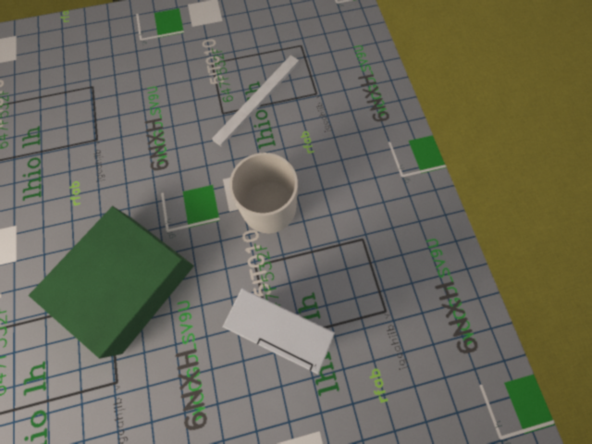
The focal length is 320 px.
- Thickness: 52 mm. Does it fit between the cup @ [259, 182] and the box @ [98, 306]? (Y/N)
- Y
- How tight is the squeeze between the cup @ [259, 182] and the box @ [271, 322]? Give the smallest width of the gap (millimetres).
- 80 mm
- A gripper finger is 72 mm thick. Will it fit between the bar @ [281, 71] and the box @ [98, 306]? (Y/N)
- Y
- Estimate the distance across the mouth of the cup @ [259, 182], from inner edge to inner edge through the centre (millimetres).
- 68 mm
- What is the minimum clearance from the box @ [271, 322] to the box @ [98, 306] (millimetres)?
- 91 mm
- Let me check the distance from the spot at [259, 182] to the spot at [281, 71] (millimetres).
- 180 mm
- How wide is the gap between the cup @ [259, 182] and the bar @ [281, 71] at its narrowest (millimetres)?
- 75 mm
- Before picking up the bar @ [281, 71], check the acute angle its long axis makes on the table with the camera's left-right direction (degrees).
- 53 degrees
